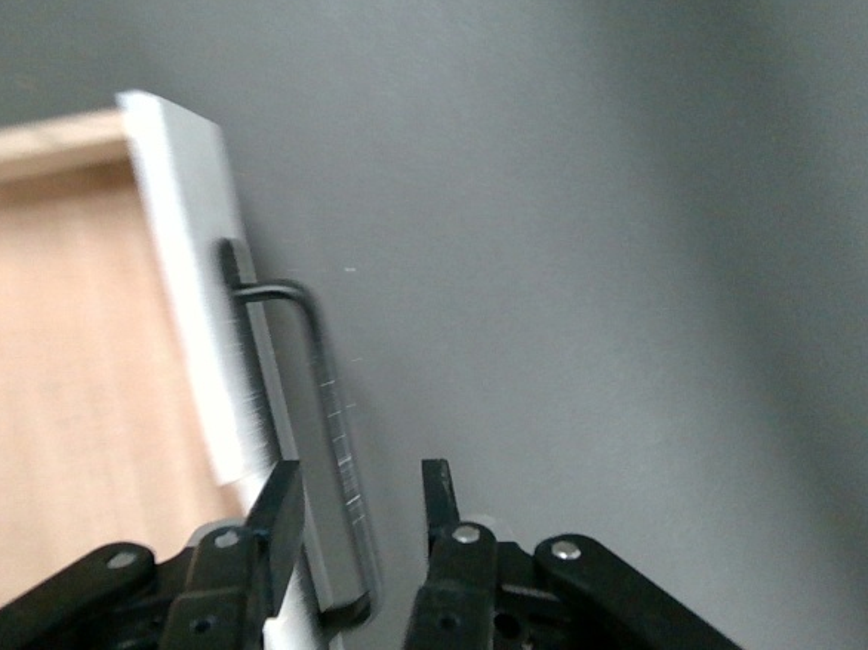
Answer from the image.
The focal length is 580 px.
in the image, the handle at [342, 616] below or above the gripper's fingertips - Below.
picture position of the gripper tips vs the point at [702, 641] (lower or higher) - Higher.
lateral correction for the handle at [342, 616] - Left.
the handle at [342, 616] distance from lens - 24.3 centimetres.
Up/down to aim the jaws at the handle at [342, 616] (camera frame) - Down.
